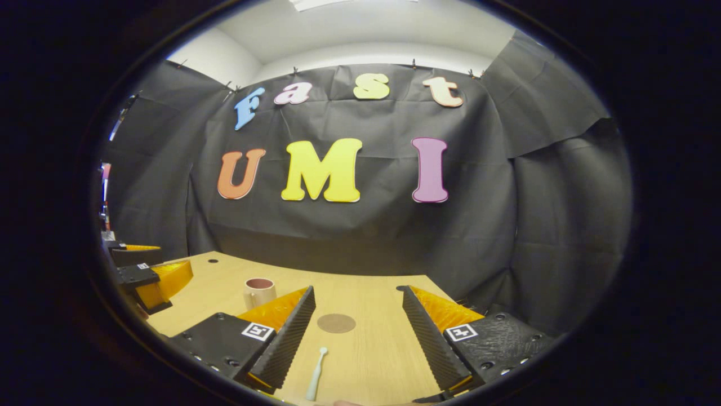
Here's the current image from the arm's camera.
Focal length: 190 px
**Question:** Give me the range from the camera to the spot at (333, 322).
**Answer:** About 34.4cm

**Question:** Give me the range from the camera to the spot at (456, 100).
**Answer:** About 71.6cm

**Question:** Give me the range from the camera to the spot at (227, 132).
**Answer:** About 87.2cm

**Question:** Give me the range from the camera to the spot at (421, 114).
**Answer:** About 74.5cm

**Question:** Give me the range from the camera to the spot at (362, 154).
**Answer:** About 74.3cm

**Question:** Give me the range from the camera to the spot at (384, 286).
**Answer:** About 59.3cm

